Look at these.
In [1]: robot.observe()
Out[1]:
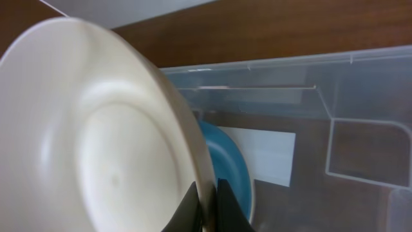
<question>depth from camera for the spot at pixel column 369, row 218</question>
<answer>It's about 22.3 centimetres away.</answer>
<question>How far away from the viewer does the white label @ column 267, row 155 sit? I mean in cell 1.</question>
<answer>Its depth is about 30.0 centimetres.</answer>
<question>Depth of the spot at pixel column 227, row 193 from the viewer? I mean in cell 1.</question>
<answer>It's roughly 7.8 centimetres from the lens.</answer>
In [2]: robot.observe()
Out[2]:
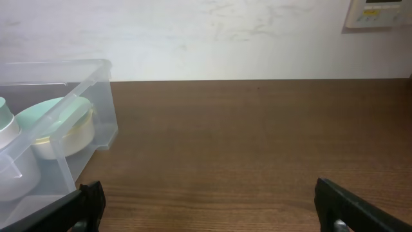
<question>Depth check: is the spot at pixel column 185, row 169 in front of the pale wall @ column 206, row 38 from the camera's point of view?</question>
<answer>Yes</answer>
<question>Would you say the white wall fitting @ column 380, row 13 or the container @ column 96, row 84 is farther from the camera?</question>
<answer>The white wall fitting is the more distant one.</answer>
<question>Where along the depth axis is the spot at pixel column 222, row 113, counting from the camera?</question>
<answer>I'd estimate 45.4 centimetres.</answer>
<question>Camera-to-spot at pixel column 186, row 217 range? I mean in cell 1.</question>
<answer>The spot at pixel column 186, row 217 sits about 6.3 centimetres away.</answer>
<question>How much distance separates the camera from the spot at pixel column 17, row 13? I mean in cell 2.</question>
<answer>That's 54.0 centimetres.</answer>
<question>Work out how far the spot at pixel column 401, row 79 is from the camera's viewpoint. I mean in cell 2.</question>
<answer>It's about 57.9 centimetres away.</answer>
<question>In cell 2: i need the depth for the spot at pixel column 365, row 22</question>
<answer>Somewhere near 50.3 centimetres.</answer>
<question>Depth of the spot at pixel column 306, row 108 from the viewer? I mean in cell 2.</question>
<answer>Around 46.6 centimetres.</answer>
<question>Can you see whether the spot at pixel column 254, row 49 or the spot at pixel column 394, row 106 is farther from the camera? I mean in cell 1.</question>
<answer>Farther: the spot at pixel column 254, row 49</answer>
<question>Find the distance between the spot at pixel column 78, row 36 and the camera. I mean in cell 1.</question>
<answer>13.8 centimetres, roughly.</answer>
